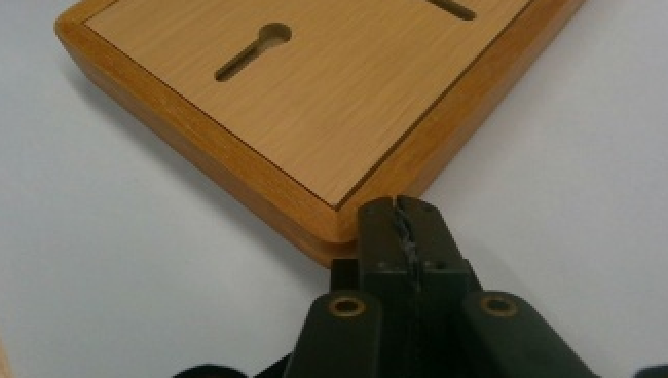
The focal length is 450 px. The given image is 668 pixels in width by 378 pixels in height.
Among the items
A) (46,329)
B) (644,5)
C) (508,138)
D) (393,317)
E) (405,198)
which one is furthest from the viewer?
(644,5)

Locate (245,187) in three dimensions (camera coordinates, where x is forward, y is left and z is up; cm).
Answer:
(11.6, 2.2, 0.0)

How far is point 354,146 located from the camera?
116mm

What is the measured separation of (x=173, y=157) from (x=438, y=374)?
0.106 meters

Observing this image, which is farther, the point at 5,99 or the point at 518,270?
the point at 5,99

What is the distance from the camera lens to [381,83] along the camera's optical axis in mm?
126

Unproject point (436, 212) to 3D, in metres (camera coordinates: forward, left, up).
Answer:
(0.089, -0.021, -0.005)

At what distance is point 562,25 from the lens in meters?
0.156

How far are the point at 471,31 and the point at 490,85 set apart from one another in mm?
21

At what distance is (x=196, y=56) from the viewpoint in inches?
5.28

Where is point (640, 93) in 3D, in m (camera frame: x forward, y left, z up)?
(0.148, -0.104, 0.033)

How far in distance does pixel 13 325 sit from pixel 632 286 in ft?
0.539

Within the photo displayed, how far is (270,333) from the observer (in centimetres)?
11.4

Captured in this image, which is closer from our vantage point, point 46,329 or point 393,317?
point 393,317

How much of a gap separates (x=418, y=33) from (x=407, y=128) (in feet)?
0.117

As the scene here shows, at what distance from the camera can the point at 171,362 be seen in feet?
0.368

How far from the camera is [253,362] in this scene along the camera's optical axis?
0.363ft

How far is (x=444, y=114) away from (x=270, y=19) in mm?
62

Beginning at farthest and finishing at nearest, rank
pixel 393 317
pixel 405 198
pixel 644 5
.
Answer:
pixel 644 5 > pixel 405 198 > pixel 393 317

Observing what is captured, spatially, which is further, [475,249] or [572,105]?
[572,105]

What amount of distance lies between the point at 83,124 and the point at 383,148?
0.102m

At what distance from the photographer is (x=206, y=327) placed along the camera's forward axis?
4.56 inches

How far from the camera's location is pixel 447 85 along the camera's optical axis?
0.125m
